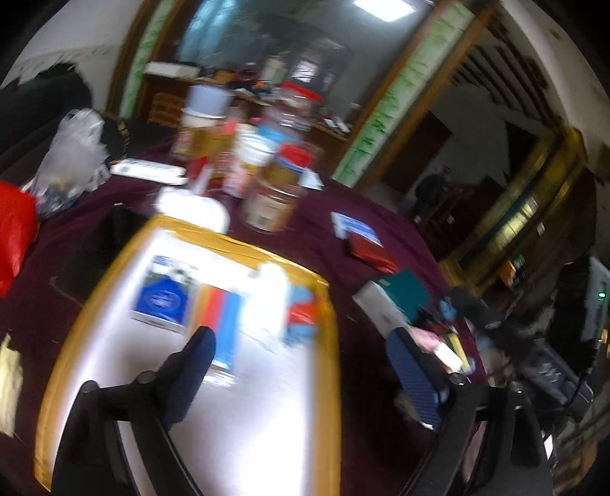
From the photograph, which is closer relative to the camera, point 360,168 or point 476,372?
point 476,372

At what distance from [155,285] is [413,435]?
14.52 inches

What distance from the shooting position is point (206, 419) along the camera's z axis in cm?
15.7

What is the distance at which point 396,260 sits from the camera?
551 millimetres

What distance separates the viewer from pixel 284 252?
369 millimetres

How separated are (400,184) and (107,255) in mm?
5100

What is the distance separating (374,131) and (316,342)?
4.486 ft

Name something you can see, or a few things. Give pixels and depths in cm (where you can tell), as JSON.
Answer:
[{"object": "dark maroon cloth", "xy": [318, 226], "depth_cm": 47.7}, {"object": "wood-framed doorway", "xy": [400, 99], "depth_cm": 104.7}, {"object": "clear plastic bag", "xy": [73, 152]}]

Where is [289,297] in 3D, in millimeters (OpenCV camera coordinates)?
(-13, 39, 271)

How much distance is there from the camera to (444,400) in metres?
0.063

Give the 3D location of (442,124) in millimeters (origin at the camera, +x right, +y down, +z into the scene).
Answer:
(2832, -2786, 3454)

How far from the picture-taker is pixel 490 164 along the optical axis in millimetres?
3611

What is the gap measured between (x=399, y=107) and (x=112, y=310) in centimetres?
154.3

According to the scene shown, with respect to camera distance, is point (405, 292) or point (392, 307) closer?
point (392, 307)

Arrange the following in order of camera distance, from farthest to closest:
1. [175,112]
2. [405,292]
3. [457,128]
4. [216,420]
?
[457,128] > [175,112] > [405,292] > [216,420]

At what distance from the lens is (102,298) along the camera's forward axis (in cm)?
15.3

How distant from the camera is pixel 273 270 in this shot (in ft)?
0.896

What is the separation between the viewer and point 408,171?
13.897 feet
